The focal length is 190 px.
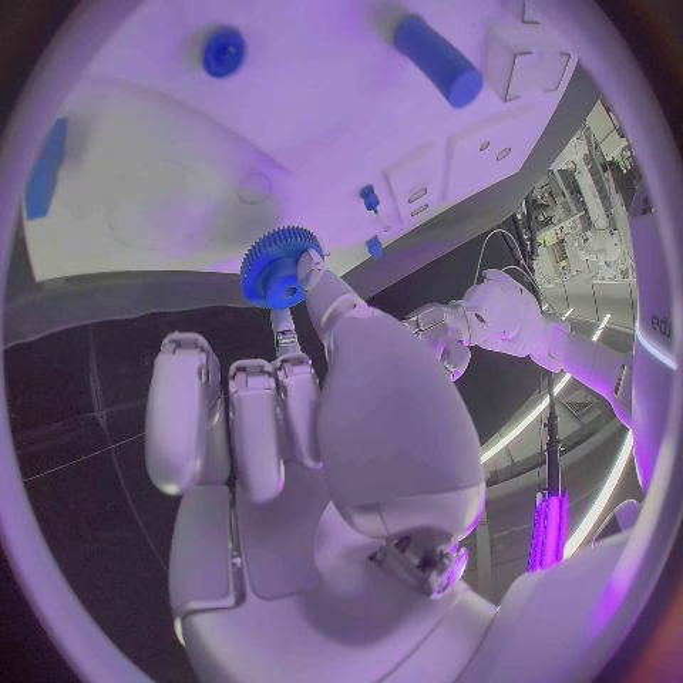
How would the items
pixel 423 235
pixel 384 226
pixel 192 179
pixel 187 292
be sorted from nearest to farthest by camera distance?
pixel 192 179
pixel 187 292
pixel 384 226
pixel 423 235

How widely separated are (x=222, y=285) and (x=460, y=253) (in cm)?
76.2

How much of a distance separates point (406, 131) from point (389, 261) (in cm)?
31.2

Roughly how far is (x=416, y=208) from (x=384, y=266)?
23.3 centimetres

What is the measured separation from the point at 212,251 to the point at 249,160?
0.256ft

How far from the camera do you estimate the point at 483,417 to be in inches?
37.48

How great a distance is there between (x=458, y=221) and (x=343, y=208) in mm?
309

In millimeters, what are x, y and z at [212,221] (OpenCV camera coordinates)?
(-87, -68, 110)

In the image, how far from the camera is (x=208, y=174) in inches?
3.08

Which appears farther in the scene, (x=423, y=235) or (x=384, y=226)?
(x=423, y=235)

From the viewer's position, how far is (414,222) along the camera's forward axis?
0.849 feet

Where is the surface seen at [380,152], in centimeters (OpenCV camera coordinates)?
(3.5, -11.6, 11.9)

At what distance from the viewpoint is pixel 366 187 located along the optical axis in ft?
0.505

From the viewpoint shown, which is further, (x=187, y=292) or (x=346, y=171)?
(x=187, y=292)

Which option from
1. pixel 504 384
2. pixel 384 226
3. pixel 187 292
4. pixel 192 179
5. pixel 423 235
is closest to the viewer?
pixel 192 179

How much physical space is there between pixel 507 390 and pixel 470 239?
87.7cm

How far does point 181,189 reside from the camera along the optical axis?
0.075 meters

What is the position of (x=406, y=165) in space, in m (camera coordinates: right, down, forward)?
(0.063, -0.124, 0.137)

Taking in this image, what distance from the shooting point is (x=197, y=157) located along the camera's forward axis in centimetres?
6.6

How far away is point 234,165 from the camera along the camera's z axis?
0.083 m

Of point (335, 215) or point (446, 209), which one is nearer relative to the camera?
point (335, 215)

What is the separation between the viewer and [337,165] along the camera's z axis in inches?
4.65

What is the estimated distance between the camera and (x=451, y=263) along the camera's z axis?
630 mm
